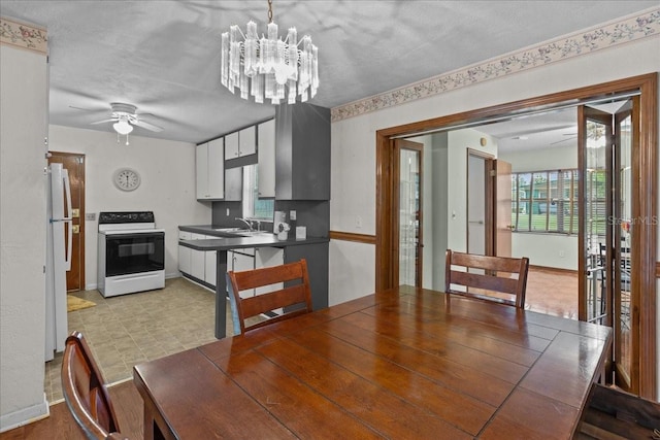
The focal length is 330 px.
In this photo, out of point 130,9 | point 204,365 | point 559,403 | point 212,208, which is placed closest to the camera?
point 559,403

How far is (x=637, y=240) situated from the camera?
5.98 feet

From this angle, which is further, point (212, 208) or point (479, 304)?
point (212, 208)

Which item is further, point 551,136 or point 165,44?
point 551,136

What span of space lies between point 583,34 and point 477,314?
178cm

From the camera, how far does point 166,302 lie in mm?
4223

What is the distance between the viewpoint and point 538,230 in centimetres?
606

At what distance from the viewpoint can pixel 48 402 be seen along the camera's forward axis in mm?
2109

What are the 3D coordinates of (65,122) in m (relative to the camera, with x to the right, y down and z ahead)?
(-3.41, -1.26, 4.24)

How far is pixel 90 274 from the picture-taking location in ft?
15.7

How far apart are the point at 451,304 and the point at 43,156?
2480 mm

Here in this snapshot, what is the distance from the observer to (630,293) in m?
1.86

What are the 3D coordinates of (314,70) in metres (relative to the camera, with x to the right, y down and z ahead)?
(-0.08, -0.74, 1.63)

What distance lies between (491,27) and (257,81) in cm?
139

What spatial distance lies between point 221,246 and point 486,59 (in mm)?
2410

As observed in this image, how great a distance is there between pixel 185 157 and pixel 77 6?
4.04 meters

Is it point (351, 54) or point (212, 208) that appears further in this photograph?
point (212, 208)

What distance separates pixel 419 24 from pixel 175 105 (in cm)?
267

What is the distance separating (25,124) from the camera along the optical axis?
6.21 ft

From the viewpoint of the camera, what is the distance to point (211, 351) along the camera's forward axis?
1.11 meters

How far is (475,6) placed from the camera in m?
1.72

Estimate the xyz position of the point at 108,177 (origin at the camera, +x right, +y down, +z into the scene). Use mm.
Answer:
(-3281, -627, 4883)

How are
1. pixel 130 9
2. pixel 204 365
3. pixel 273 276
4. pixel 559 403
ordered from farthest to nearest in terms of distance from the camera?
pixel 130 9 > pixel 273 276 > pixel 204 365 > pixel 559 403
